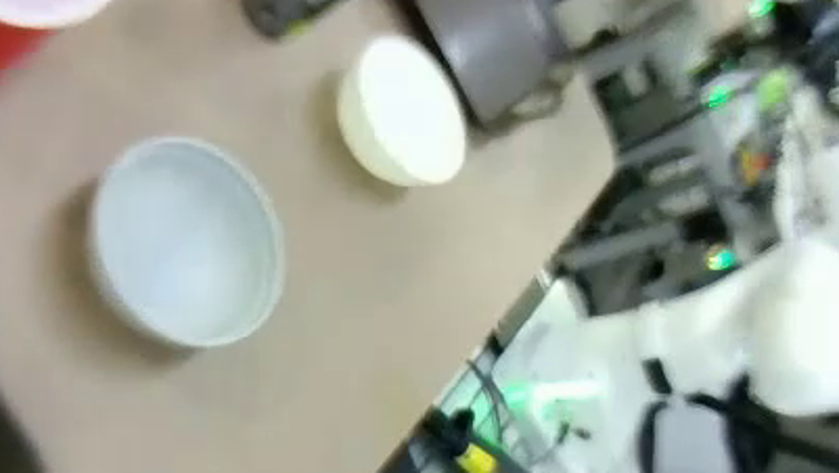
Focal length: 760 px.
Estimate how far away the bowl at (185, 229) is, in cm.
40.8
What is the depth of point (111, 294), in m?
0.357
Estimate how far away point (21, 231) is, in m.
0.362
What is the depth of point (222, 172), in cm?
41.0
